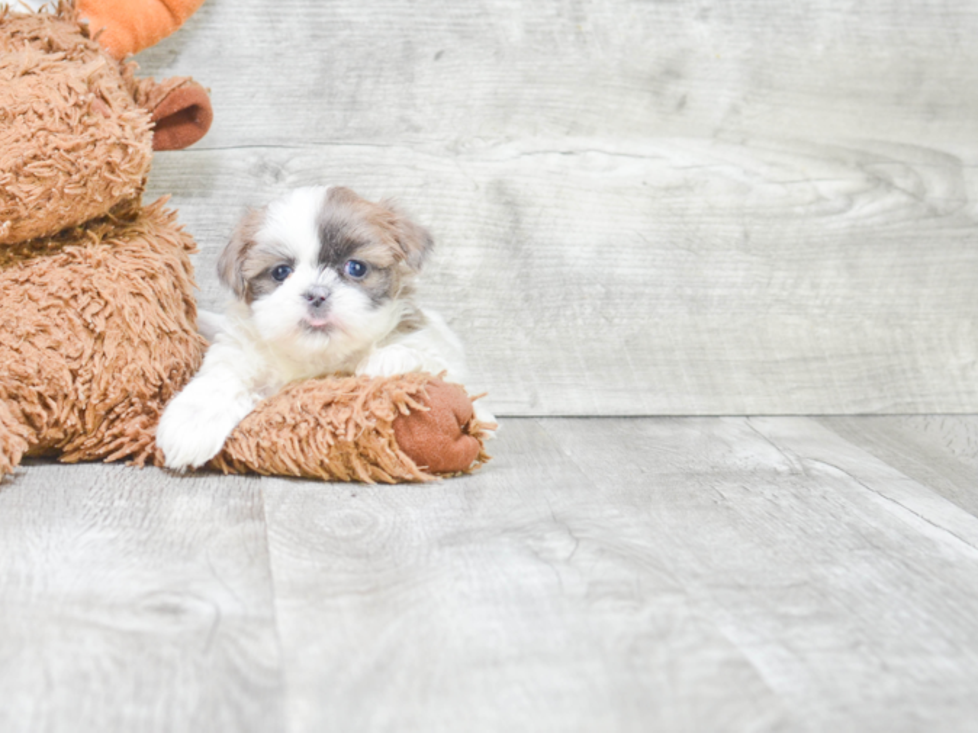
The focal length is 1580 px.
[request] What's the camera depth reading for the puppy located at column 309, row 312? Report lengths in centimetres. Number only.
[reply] 82.7
